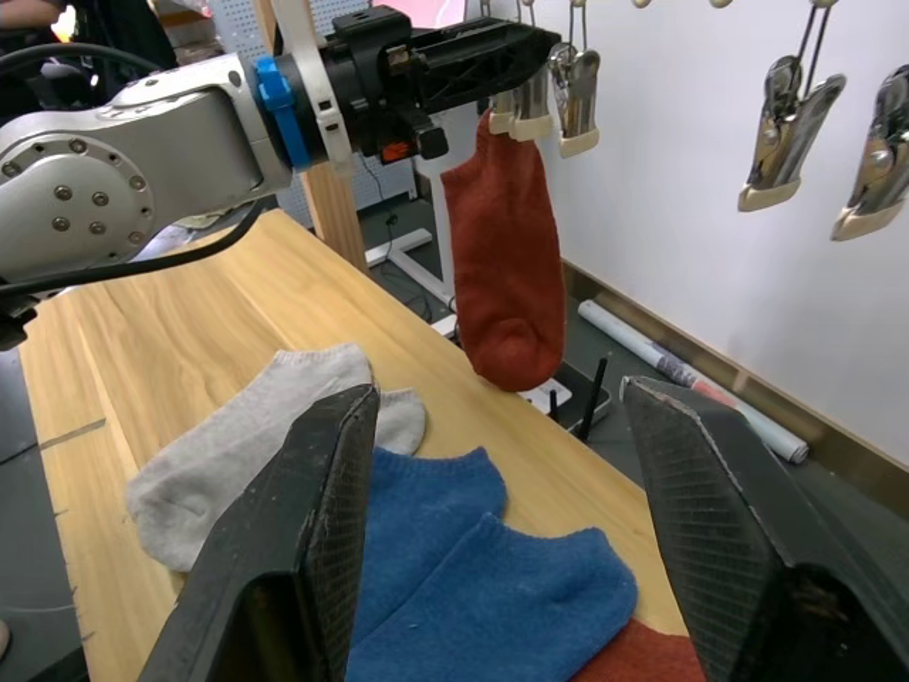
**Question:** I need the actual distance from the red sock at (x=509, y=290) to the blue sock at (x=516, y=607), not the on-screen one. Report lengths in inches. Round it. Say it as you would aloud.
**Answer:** eight inches

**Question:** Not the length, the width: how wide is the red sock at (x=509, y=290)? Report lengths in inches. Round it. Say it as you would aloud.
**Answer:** three inches

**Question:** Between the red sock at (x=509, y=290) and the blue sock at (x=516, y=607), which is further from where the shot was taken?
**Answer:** the red sock

